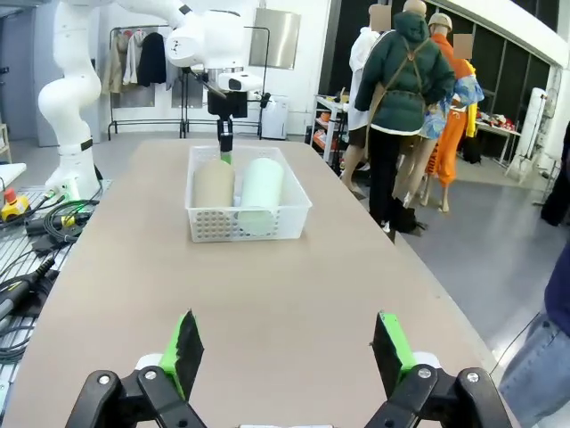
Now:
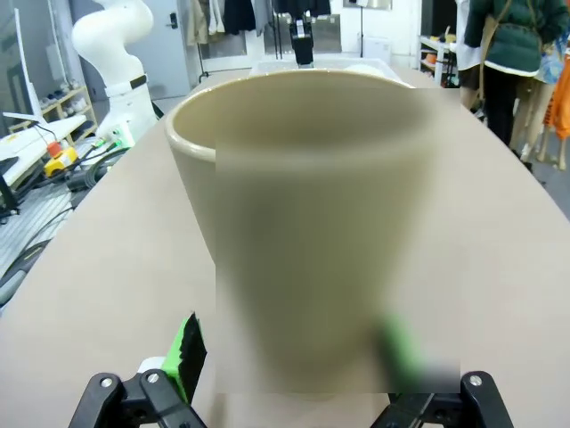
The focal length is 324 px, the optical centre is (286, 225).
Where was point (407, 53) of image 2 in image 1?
[303, 111]
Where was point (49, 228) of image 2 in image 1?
[15, 267]
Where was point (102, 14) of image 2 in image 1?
[63, 82]
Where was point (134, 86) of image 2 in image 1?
[83, 149]
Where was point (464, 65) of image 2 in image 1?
[353, 126]
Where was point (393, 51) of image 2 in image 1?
[290, 108]
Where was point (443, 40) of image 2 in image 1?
[338, 100]
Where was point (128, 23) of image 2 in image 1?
[84, 93]
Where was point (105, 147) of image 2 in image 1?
[56, 199]
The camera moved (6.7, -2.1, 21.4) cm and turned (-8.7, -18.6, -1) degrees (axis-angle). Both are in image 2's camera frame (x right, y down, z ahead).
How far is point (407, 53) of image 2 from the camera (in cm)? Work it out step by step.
Same point in image 1: (303, 111)
Lens distortion: too large to triangulate
Depth: about 345.4 cm
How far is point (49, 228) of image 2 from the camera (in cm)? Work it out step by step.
Same point in image 1: (15, 267)
Lens distortion: too large to triangulate
Depth: about 56.5 cm
